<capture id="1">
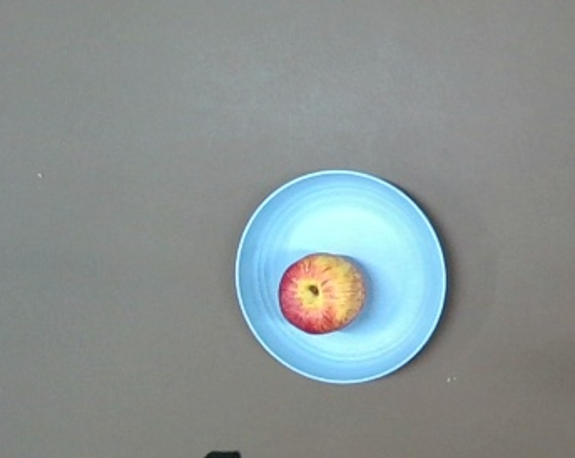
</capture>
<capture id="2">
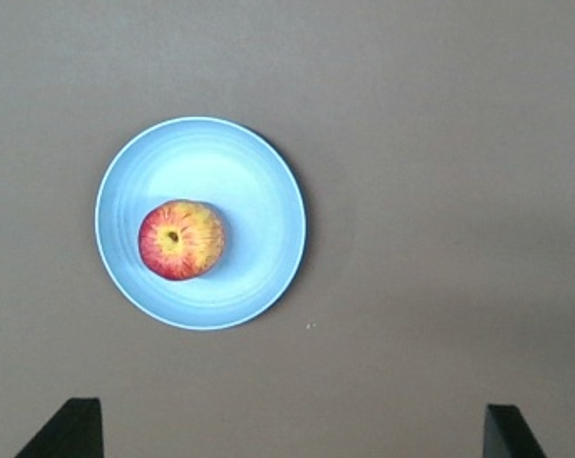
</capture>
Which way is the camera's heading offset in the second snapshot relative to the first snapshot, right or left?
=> right
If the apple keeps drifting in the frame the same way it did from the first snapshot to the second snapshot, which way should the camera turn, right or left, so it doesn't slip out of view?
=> left
